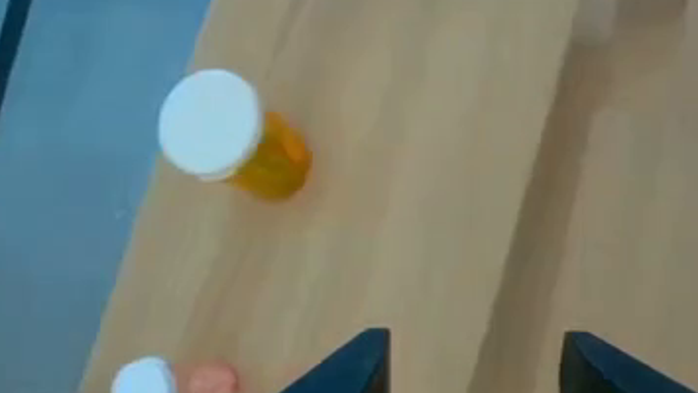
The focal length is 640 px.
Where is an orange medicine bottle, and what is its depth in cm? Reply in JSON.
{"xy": [229, 140], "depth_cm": 26.4}
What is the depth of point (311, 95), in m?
0.329
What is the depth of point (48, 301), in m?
1.318
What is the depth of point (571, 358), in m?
0.101
